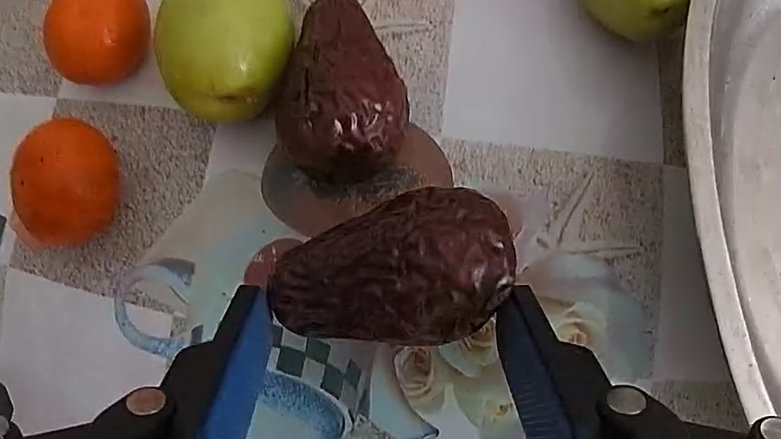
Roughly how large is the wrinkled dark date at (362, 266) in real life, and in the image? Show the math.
True size ≈ 5.2 cm
Edges: (275, 266), (515, 266)
Size in the image = 515 − 275 = 240 px
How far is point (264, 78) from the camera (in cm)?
13.1
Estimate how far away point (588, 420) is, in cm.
7.1
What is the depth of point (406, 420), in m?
0.126
